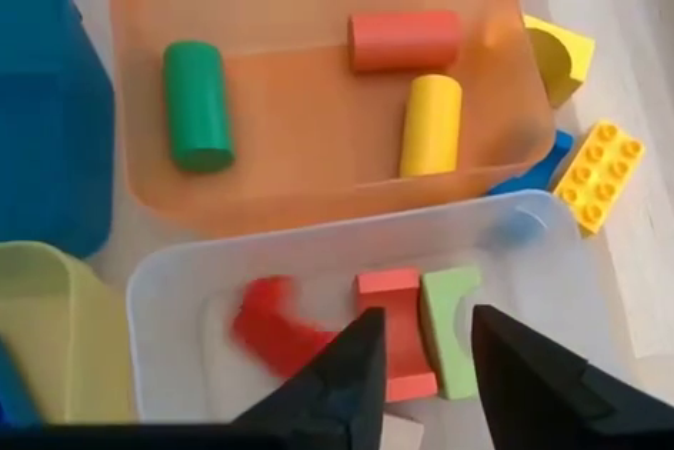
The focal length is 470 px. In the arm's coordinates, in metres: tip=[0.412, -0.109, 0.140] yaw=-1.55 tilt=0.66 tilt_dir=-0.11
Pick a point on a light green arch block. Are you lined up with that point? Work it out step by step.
Light green arch block: pixel (450, 332)
Where the gripper would land if lowered vertically: (375, 371)
Error right in the picture ≈ 0.033 m
Error up in the picture ≈ 0.017 m
Picture right, in the arm's axes = (cos(yaw), sin(yaw)) = (cos(-1.55), sin(-1.55)) = (0.021, -1.000)
Picture up, in the arm's axes = (-sin(yaw), cos(yaw)) = (1.000, 0.021)
Move = error right · picture right + error up · picture up = 0.033 · (0.021, -1.000) + 0.017 · (1.000, 0.021) = (0.018, -0.033) m
Goal = tip + move = (0.412, -0.109) + (0.018, -0.033) = (0.430, -0.142) m
Distance to move = √(0.018² + (-0.033)²) = 0.038 m
Lined up (within 0.02 m)? 0.038 ≥ 0.02, so no
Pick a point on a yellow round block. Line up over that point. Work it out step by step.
Yellow round block: pixel (429, 125)
Where the gripper would land if lowered vertically: (375, 371)
Error right in the picture ≈ 0.025 m
Error up in the picture ≈ 0.125 m
Picture right, in the arm's axes = (cos(yaw), sin(yaw)) = (cos(-1.55), sin(-1.55)) = (0.021, -1.000)
Picture up, in the arm's axes = (-sin(yaw), cos(yaw)) = (1.000, 0.021)
Move = error right · picture right + error up · picture up = 0.025 · (0.021, -1.000) + 0.125 · (1.000, 0.021) = (0.126, -0.022) m
Goal = tip + move = (0.412, -0.109) + (0.126, -0.022) = (0.538, -0.131) m
Distance to move = √(0.126² + (-0.022)²) = 0.128 m
Lined up already (within 0.02 m)? 0.128 ≥ 0.02, so no
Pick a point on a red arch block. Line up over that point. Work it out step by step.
Red arch block: pixel (397, 336)
Where the gripper would land if lowered vertically: (375, 371)
Error right in the picture ≈ 0.010 m
Error up in the picture ≈ 0.017 m
Picture right, in the arm's axes = (cos(yaw), sin(yaw)) = (cos(-1.55), sin(-1.55)) = (0.021, -1.000)
Picture up, in the arm's axes = (-sin(yaw), cos(yaw)) = (1.000, 0.021)
Move = error right · picture right + error up · picture up = 0.010 · (0.021, -1.000) + 0.017 · (1.000, 0.021) = (0.017, -0.010) m
Goal = tip + move = (0.412, -0.109) + (0.017, -0.010) = (0.429, -0.119) m
Distance to move = √(0.017² + (-0.010)²) = 0.01972 m
Lined up already (within 0.02 m)? 0.01972 < 0.02, so yes
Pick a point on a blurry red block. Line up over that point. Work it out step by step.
Blurry red block: pixel (276, 329)
Where the gripper would land if lowered vertically: (375, 371)
Error right in the picture ≈ -0.050 m
Error up in the picture ≈ 0.019 m
Picture right, in the arm's axes = (cos(yaw), sin(yaw)) = (cos(-1.55), sin(-1.55)) = (0.021, -1.000)
Picture up, in the arm's axes = (-sin(yaw), cos(yaw)) = (1.000, 0.021)
Move = error right · picture right + error up · picture up = -0.050 · (0.021, -1.000) + 0.019 · (1.000, 0.021) = (0.018, 0.050) m
Goal = tip + move = (0.412, -0.109) + (0.018, 0.050) = (0.430, -0.059) m
Distance to move = √(0.018² + 0.050²) = 0.053 m
Lined up already (within 0.02 m)? 0.053 ≥ 0.02, so no
